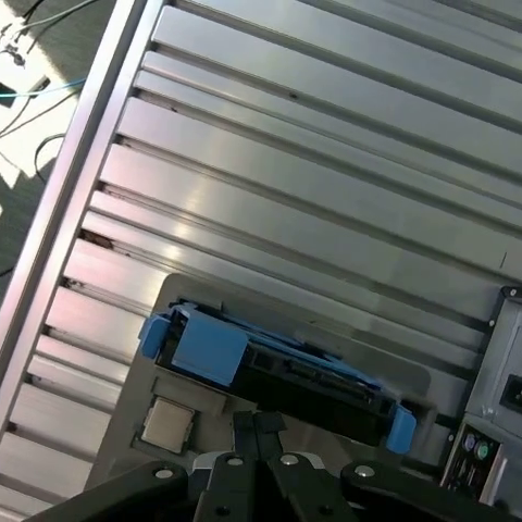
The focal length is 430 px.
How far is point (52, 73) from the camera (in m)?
1.184
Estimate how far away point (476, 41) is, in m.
0.344
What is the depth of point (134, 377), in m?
0.324
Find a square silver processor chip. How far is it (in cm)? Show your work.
Location: (168, 423)
Edge pixels: (160, 446), (175, 403)
Size in the image = √((175 - 160)² + (446 - 403)²) = 46 px
True size ≈ 3.2 cm
Depth = focal length × true size / size in the image = 430 × 3.2 / 46 = 29.9 cm
